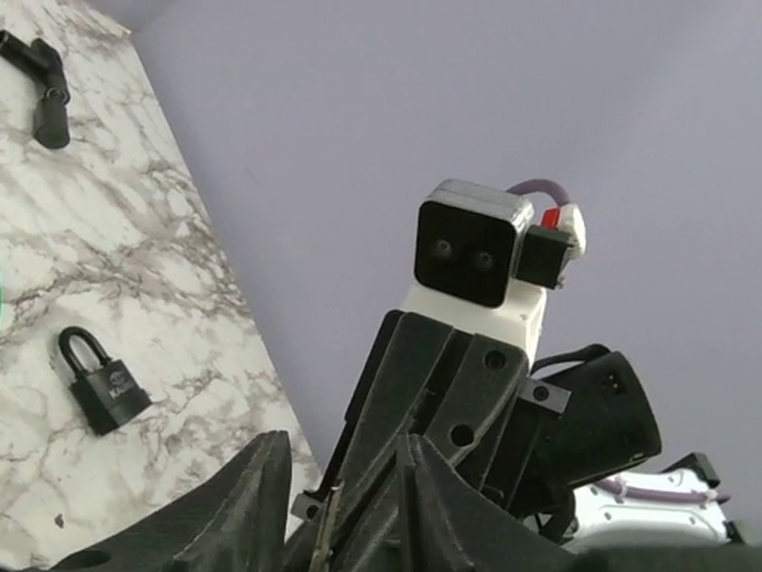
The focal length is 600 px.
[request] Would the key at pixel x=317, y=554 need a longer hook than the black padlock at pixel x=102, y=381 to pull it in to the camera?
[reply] No
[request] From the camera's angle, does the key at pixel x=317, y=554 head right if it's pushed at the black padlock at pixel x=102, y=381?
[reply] No
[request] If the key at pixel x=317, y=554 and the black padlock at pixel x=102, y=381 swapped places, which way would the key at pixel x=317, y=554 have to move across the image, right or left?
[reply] Left
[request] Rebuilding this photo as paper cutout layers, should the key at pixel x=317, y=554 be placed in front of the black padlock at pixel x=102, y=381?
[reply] Yes
